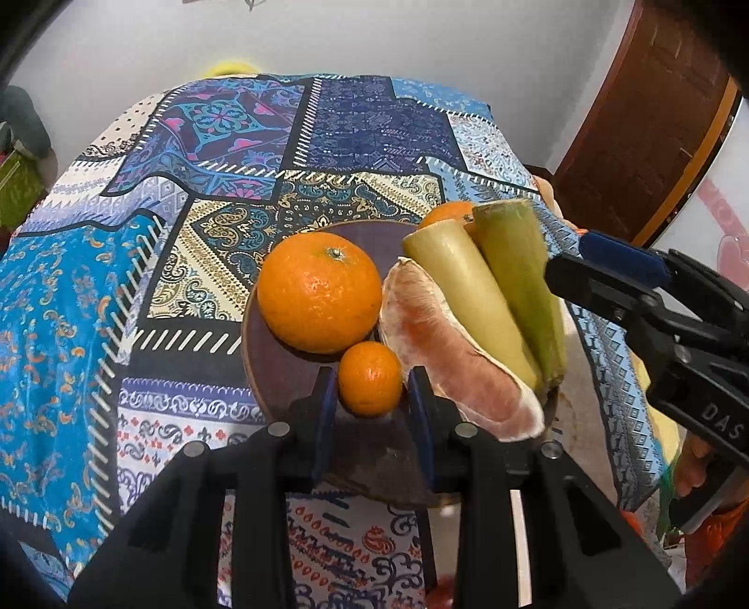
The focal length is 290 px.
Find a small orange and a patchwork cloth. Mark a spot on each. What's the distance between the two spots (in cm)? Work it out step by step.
Small orange: pixel (370, 383), depth ≈ 11.0 cm
Patchwork cloth: pixel (128, 276), depth ≈ 13.6 cm
Offset across the image ≈ 16.6 cm
Depth offset = 13.6 − 11.0 = 2.6 cm
Distance = √(offset across the image² + depth offset²) = √(16.6² + 2.6²) = 16.8 cm
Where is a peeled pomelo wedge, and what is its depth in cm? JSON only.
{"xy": [420, 326], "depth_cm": 13.7}
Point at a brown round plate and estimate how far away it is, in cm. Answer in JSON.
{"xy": [373, 459], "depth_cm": 11.7}
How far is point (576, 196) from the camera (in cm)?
156.9
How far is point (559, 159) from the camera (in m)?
1.622
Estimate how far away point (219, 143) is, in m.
0.239
